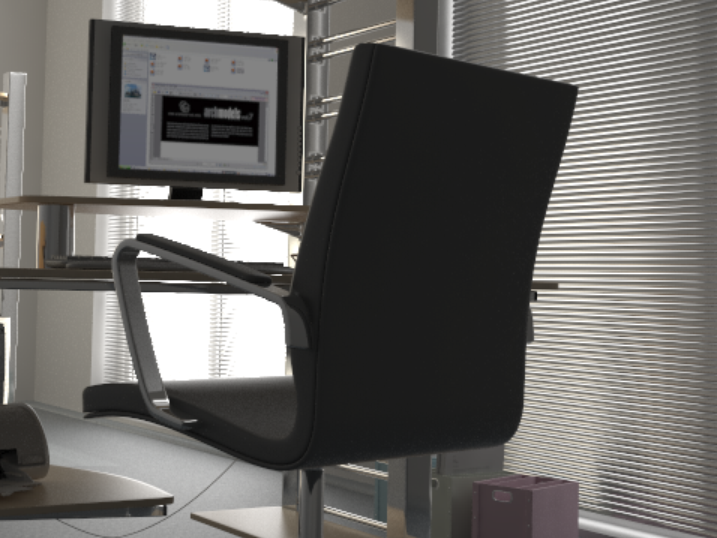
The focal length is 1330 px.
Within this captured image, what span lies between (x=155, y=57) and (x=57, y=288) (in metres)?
0.71

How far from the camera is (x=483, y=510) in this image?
363cm

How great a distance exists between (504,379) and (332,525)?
1.20m

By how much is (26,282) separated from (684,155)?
188cm

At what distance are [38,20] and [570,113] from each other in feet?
19.0

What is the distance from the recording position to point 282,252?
17.4 feet

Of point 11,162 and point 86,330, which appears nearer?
point 11,162

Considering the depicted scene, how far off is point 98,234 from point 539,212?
4.86 meters

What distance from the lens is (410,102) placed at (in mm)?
1856

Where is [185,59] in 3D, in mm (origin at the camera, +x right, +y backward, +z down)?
(-401, -3040, -486)

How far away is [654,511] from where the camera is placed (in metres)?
3.68

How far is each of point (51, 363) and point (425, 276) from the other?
5506 mm

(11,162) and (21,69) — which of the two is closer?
(11,162)

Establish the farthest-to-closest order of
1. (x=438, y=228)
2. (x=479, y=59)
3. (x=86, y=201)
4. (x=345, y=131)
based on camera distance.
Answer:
1. (x=479, y=59)
2. (x=86, y=201)
3. (x=438, y=228)
4. (x=345, y=131)

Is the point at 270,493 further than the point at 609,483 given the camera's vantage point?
Yes

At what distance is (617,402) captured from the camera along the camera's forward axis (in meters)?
3.80

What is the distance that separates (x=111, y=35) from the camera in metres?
2.98

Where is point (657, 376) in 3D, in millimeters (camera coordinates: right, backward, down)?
(805, -3677, 289)

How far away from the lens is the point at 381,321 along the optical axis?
193 cm

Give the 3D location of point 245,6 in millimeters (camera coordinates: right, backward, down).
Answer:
(-488, -5669, -1131)

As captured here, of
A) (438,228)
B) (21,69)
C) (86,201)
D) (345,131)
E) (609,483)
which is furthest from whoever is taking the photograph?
(21,69)

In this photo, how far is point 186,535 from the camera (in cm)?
376

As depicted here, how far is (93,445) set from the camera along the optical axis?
18.7 feet
